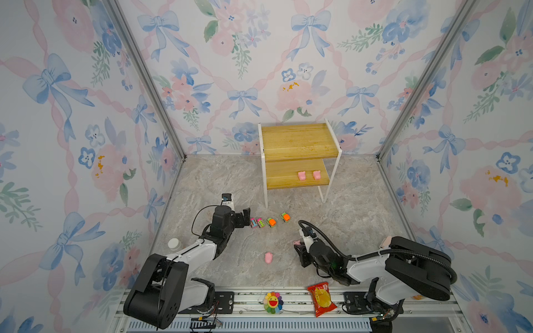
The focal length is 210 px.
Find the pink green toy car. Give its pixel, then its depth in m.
(261, 224), 0.924 m
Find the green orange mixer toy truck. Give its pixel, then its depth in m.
(271, 221), 0.931 m
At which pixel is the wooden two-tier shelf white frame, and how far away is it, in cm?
(293, 154), 77.3 cm
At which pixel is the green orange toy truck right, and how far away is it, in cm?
(286, 217), 94.6 cm
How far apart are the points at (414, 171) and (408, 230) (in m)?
0.278
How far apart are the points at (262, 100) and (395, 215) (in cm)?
84.0
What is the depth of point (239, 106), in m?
1.020
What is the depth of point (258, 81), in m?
0.928
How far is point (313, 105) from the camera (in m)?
1.010
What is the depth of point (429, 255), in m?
0.473
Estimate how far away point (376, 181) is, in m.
1.107
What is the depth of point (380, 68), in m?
0.877
